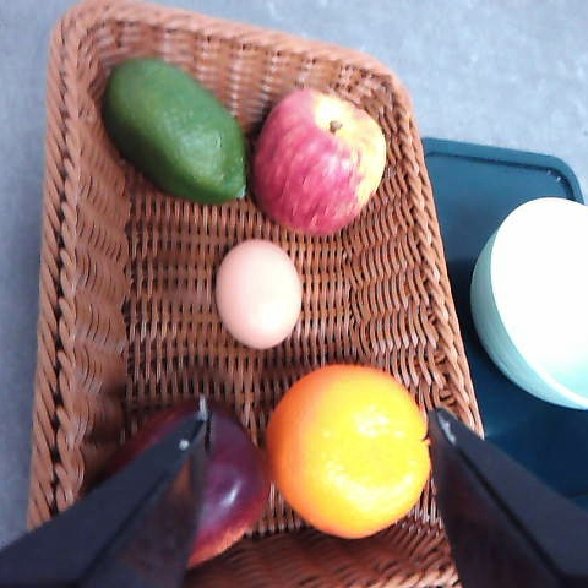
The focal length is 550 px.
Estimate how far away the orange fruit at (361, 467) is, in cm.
24.1
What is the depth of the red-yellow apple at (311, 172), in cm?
30.3
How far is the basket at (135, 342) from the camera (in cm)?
28.7
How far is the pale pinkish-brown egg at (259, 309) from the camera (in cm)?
28.5
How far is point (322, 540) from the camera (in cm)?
26.9
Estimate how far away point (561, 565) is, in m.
0.072
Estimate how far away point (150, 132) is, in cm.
27.3
